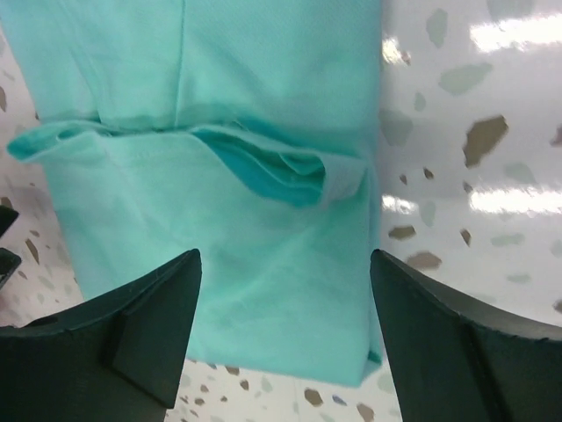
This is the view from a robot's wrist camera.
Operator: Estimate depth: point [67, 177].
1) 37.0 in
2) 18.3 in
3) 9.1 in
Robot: 3) 9.1 in
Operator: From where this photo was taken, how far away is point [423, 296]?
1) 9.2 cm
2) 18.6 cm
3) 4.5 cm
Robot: 1) 9.2 cm
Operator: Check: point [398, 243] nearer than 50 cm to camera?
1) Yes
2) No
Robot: 1) Yes
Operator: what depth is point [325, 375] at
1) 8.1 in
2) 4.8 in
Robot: 1) 8.1 in
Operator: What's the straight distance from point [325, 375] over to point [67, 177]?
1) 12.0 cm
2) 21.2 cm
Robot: 2) 21.2 cm
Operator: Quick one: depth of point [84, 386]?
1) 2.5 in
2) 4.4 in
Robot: 1) 2.5 in
